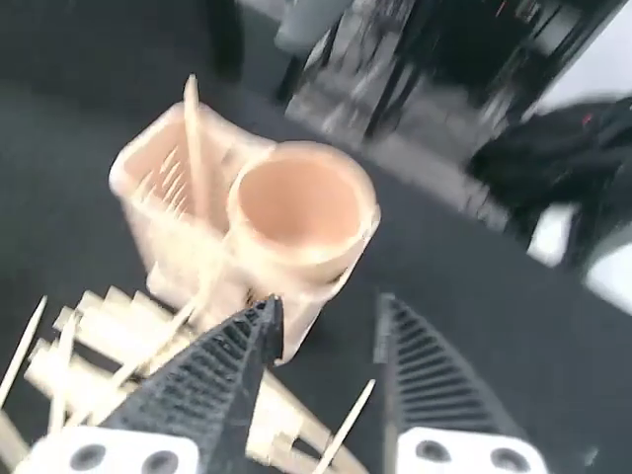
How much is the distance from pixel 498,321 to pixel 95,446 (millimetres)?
430 millimetres
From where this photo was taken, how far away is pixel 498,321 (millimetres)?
440 millimetres
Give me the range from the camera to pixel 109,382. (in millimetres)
353 millimetres
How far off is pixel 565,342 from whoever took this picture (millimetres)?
441 millimetres
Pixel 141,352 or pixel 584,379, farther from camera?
pixel 584,379
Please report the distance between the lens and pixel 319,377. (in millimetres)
385 millimetres
